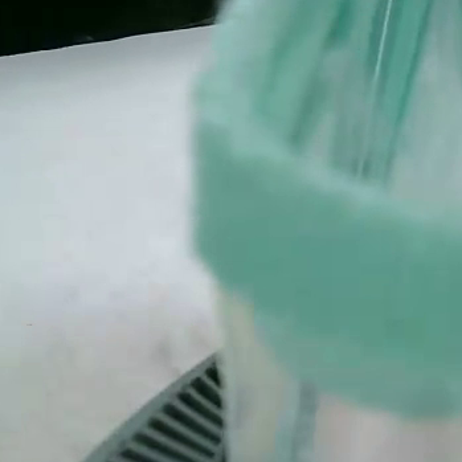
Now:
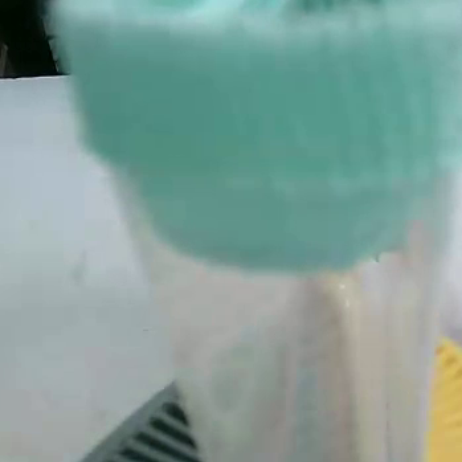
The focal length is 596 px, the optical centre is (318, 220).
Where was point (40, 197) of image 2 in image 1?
out of view
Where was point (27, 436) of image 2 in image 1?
out of view
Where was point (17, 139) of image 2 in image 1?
out of view
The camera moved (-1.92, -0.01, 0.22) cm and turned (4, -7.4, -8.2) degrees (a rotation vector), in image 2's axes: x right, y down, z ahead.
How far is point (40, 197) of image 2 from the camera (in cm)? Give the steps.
In image 1: out of view, so can't triangulate
Depth ≈ 34.5 cm
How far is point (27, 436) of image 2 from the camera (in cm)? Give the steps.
In image 1: out of view, so can't triangulate
Depth ≈ 24.0 cm
